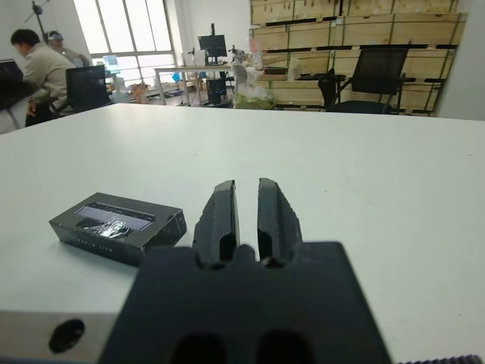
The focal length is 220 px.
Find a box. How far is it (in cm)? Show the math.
Location: (115, 227)
Edges: (56, 217), (177, 241)
Span in pixels = sqrt((177 - 56)^2 + (241 - 217)^2) = 123 px
Real span: about 12.1 cm
Distance = focal length * real span / span in pixels = 220 * 12.1 / 123 = 21.6 cm
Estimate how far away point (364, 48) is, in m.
2.151
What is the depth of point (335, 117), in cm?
57.9
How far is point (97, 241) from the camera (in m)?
0.195
